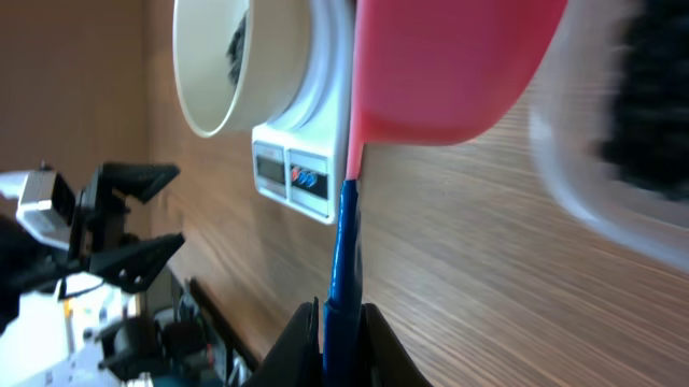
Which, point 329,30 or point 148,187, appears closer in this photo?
point 329,30

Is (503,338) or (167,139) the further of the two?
(167,139)

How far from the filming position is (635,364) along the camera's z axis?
0.165 metres

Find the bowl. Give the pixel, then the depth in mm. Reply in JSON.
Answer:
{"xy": [231, 65], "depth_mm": 351}

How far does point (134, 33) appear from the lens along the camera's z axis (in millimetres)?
886

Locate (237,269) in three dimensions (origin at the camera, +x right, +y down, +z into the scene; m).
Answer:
(-0.158, 0.117, 0.532)

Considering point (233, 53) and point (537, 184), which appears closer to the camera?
point (537, 184)

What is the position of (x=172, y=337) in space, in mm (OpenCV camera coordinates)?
(-266, 229, 549)

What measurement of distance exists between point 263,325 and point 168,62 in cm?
59.3

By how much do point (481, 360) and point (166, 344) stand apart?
49.3cm

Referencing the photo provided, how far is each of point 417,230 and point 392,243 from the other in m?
0.028

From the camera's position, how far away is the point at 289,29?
0.247m

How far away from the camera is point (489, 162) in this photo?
0.213 m

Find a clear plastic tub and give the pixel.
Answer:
[614,141]

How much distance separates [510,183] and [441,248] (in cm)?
6.7

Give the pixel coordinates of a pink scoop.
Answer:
(452,65)

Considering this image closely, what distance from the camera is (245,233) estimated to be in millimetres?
496

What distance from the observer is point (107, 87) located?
880 millimetres

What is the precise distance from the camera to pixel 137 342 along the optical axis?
1.644 ft

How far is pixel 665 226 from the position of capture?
153mm
